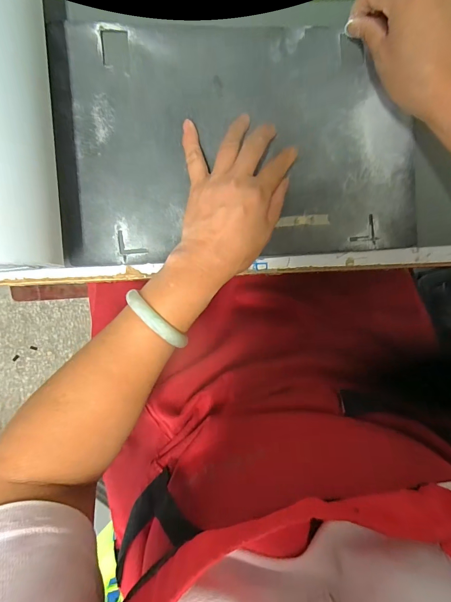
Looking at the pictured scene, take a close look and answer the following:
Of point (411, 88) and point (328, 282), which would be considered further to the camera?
point (328, 282)

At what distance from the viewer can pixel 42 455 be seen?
223mm

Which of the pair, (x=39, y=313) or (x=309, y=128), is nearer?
(x=309, y=128)

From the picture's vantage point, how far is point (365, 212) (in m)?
0.33

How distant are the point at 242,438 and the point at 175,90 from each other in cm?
34.0

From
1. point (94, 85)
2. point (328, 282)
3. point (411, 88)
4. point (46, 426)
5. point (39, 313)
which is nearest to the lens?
point (46, 426)

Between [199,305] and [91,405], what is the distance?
117 mm

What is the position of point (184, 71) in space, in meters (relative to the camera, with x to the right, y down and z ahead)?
(-0.040, -0.222, 0.302)

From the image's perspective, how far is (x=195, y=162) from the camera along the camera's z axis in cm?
29.0

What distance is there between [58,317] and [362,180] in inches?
39.79

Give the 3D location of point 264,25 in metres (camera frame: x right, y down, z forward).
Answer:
(0.038, -0.273, 0.309)

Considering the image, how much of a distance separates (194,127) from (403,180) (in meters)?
0.22

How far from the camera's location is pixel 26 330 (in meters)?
1.02

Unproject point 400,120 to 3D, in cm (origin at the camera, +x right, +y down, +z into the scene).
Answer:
(18.1, -18.7, 32.4)

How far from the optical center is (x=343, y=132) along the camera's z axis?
0.32 m

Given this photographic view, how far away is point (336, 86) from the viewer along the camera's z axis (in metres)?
0.32

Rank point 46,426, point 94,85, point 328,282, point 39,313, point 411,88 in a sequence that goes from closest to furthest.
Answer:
1. point 46,426
2. point 411,88
3. point 94,85
4. point 328,282
5. point 39,313

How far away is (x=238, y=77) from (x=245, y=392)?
323 millimetres

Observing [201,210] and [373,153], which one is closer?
[201,210]

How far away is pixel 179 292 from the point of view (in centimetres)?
26.7

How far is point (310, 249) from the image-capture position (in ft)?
1.07

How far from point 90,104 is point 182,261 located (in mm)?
178

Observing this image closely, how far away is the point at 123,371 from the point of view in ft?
0.82
